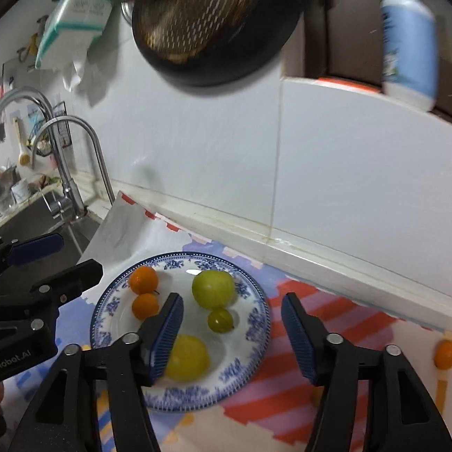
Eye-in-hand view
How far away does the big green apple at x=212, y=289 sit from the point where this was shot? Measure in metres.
Looks like 0.228m.

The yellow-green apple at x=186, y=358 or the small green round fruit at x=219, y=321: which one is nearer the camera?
Looks like the yellow-green apple.

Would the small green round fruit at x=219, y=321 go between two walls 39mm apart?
Yes

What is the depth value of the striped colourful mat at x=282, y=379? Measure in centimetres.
18.1cm, roughly.

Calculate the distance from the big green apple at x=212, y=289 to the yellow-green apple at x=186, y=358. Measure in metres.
About 0.084m apart.

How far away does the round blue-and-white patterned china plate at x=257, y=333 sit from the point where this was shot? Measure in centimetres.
I'd estimate 21.5cm.

